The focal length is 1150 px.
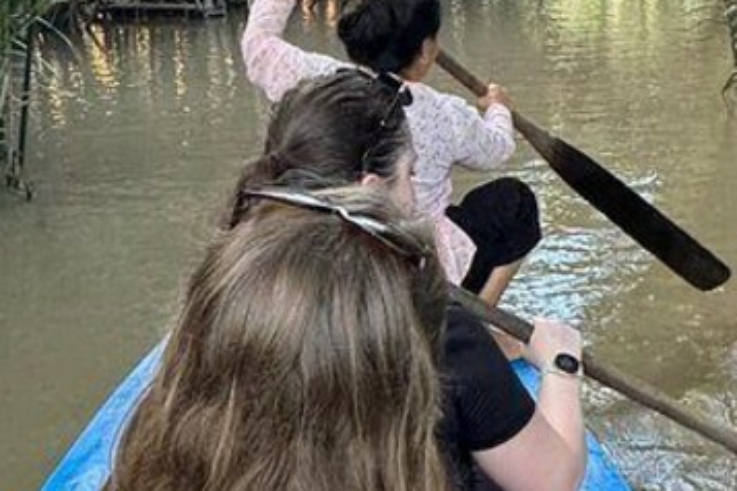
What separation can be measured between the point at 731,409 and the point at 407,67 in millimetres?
1377

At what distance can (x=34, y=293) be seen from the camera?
408 cm

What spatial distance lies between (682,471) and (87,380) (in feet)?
5.64

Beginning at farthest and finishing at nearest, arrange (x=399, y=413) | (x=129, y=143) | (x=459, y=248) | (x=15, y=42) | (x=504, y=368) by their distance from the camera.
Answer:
(x=129, y=143)
(x=15, y=42)
(x=459, y=248)
(x=504, y=368)
(x=399, y=413)

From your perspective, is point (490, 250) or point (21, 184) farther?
point (21, 184)

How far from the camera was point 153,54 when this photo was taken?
961cm

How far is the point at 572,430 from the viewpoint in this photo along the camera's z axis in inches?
65.5

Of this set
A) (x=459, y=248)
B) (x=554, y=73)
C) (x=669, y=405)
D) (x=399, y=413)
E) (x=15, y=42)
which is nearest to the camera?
(x=399, y=413)

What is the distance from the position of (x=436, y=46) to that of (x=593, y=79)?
5.51 meters

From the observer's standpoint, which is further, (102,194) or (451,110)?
(102,194)

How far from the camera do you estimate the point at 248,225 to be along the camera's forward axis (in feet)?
3.19

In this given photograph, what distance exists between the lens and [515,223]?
3000mm

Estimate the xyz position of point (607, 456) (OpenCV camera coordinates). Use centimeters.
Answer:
(54, 48, 259)

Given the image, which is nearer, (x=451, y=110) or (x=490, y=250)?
(x=451, y=110)

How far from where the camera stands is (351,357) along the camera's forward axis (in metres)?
0.85

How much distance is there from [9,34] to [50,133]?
187 centimetres

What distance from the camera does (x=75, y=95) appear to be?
7728 millimetres

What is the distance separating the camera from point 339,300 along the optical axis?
0.86 m

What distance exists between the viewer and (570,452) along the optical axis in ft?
5.29

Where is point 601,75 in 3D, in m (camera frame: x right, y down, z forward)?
(1.63, -1.19, 8.09)

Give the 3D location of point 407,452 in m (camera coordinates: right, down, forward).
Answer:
(0.03, 0.16, 0.88)

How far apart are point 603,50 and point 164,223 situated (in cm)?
550

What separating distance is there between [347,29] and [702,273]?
5.00 feet
